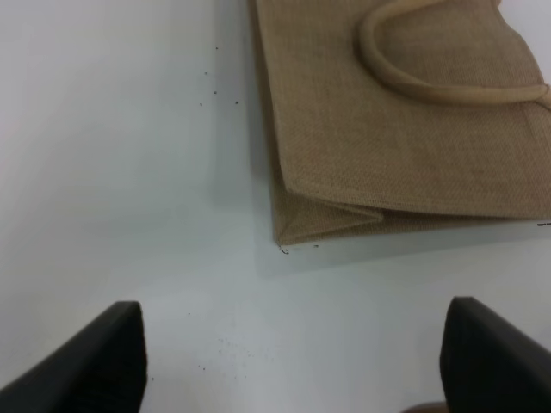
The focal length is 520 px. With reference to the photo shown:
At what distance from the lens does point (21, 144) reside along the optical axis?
321 mm

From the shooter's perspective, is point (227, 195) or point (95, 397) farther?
point (227, 195)

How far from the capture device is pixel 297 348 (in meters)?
0.269

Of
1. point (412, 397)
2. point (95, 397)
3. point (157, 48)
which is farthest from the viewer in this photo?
point (157, 48)

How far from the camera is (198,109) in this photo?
346mm

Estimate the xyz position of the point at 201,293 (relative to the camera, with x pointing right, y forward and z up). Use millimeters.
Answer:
(-42, 280, -45)

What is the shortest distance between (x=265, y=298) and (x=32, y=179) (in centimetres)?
15.5

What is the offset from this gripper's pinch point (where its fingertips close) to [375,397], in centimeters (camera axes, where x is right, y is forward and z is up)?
(4.4, 13.5, -6.2)

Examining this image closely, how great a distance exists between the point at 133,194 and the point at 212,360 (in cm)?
11.0

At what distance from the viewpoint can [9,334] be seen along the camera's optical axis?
26.2 cm

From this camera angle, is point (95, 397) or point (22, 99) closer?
point (95, 397)

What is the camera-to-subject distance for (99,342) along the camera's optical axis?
0.325 ft

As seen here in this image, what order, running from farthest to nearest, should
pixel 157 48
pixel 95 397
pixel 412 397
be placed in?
pixel 157 48 > pixel 412 397 > pixel 95 397

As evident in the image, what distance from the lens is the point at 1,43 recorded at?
0.362 meters

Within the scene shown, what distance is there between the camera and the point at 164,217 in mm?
303

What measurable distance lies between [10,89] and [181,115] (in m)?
0.111

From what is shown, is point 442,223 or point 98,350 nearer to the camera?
point 98,350

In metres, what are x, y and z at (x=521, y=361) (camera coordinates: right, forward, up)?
(0.042, 0.092, -0.026)

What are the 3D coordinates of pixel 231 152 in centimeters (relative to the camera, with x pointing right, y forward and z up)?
(-3.1, 32.9, 3.6)

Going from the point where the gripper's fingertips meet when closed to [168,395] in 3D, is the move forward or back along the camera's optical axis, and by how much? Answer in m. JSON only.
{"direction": "forward", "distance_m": 0.130}

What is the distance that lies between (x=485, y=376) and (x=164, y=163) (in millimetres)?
254

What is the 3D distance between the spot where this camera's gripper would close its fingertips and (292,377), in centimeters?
14.8

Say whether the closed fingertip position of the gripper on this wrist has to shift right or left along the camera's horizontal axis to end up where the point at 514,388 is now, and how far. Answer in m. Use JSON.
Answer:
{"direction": "right", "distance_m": 0.037}

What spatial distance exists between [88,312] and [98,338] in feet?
0.603

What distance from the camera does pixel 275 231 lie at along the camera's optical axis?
29.6 cm

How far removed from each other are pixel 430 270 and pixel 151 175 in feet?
0.568

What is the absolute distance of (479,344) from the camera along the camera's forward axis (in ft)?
0.342
